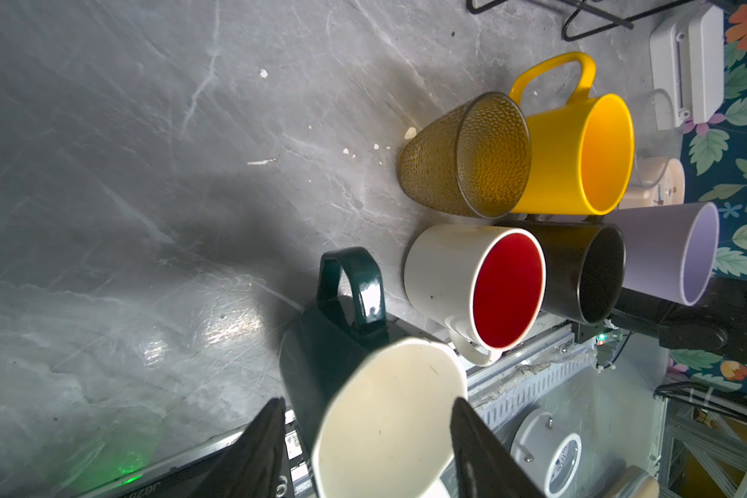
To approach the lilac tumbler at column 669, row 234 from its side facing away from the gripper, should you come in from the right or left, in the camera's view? Right
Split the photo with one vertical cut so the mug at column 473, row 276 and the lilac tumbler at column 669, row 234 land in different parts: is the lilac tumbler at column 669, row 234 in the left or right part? Right
